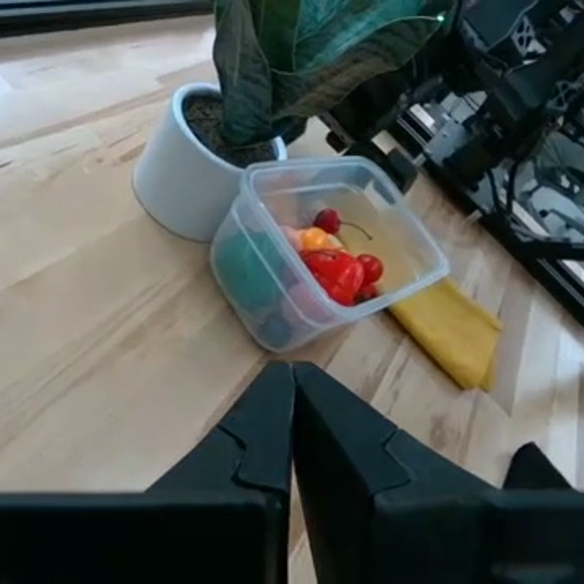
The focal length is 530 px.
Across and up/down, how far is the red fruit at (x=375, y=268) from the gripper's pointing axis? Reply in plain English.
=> To center the red fruit at (x=375, y=268) on the tool axis, the gripper moves 9.4 cm right and 7.4 cm down.
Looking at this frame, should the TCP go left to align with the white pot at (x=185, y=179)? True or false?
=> true
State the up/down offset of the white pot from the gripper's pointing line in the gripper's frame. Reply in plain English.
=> The end-effector-frame vertical offset from the gripper line to the white pot comes out to 0.8 cm up.
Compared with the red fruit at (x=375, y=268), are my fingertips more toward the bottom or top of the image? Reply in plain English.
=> The fingertips are nearer the bottom of the image than the red fruit at (x=375, y=268).
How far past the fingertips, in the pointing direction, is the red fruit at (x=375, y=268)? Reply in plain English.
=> The forward distance from the fingertips along the gripper's axis to the red fruit at (x=375, y=268) is 33.1 cm.
